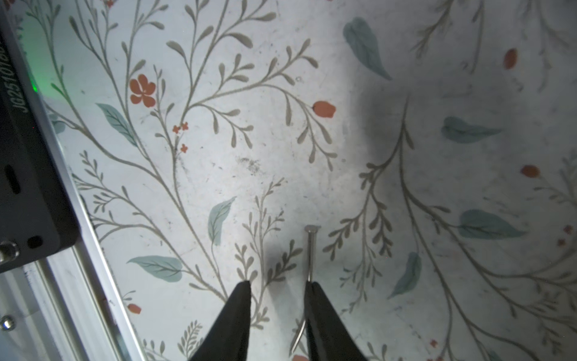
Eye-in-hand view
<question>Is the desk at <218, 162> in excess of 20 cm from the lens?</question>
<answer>No.</answer>
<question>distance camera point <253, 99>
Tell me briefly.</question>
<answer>Looks like 10.2 cm.</answer>
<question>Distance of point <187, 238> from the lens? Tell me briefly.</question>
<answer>11.3 cm, roughly.</answer>
